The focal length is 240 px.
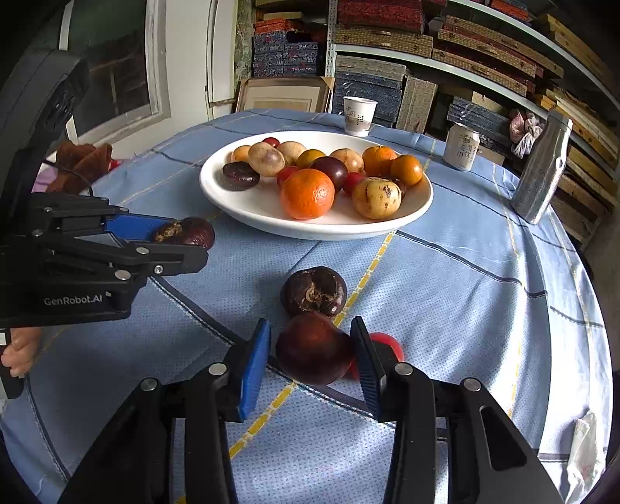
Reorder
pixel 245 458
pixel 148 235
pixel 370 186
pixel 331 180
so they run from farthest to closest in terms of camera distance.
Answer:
pixel 331 180, pixel 370 186, pixel 148 235, pixel 245 458

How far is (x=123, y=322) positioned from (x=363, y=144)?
36.2 centimetres

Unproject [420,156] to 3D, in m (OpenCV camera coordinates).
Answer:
(0.213, -0.211, 0.398)

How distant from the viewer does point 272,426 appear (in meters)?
0.102

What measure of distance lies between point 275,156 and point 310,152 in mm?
47

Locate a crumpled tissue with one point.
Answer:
[584,438]

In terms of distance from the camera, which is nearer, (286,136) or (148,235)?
(148,235)

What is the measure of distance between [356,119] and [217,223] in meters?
0.377

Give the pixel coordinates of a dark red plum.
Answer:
(314, 349)

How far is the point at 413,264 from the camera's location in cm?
19.2

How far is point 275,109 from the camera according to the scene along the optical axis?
0.602 meters

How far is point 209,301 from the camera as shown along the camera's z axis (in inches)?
6.08

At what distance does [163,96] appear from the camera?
90.9 centimetres

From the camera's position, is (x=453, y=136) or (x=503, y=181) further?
(x=503, y=181)

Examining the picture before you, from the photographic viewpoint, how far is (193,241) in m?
0.137

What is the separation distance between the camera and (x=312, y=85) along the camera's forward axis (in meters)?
1.066

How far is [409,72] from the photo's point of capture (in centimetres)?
90.6

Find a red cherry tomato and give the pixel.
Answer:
(388, 340)

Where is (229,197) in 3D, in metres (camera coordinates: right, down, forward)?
(-0.082, -0.067, 0.224)

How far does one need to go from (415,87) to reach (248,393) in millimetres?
1408
